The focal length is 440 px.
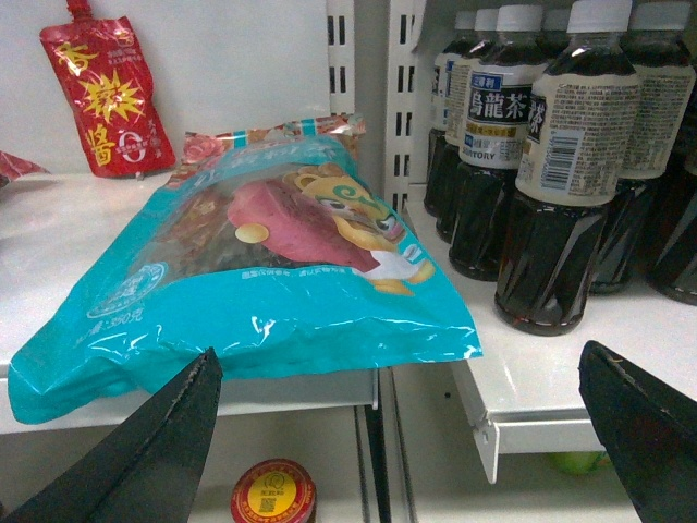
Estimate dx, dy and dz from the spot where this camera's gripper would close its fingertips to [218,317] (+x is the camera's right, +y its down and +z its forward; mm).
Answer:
(-75, -3, 103)

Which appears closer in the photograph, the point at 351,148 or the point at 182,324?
the point at 182,324

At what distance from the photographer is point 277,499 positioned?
0.377 metres

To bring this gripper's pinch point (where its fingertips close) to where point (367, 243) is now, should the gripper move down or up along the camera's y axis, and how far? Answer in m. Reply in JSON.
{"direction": "up", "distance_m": 0.041}

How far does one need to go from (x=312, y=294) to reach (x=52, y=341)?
133 millimetres

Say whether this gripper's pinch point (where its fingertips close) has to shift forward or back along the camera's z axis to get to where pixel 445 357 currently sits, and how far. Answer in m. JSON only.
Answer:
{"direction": "forward", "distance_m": 0.101}

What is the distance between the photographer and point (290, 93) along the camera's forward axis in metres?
0.491

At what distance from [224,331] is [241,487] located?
10.00 inches

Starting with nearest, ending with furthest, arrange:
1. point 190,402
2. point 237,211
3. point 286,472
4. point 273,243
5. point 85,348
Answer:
point 190,402 < point 85,348 < point 273,243 < point 237,211 < point 286,472

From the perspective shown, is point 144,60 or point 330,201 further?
point 144,60

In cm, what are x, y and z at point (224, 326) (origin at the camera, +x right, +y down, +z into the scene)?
(-6.2, 2.4, 20.0)

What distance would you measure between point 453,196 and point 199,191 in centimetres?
22.4

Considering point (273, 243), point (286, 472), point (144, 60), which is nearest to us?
point (273, 243)

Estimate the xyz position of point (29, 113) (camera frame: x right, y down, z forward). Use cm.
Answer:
(-36.4, -17.8, 47.4)

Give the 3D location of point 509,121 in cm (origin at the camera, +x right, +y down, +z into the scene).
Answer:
(10.8, -11.2, 31.6)

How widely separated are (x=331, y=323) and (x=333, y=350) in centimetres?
1.4

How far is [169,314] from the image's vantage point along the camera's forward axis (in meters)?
0.206

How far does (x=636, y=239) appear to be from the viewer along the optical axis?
1.110 ft

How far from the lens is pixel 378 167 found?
1.809ft

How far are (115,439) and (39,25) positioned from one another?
1.756 feet

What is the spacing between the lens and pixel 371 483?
49.8cm

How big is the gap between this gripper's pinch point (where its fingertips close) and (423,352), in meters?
0.108

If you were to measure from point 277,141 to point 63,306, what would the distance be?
0.260 metres

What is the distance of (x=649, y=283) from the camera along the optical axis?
367 millimetres

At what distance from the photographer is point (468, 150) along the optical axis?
345mm

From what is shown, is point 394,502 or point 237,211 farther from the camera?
point 394,502

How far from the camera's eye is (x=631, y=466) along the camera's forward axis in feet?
0.276
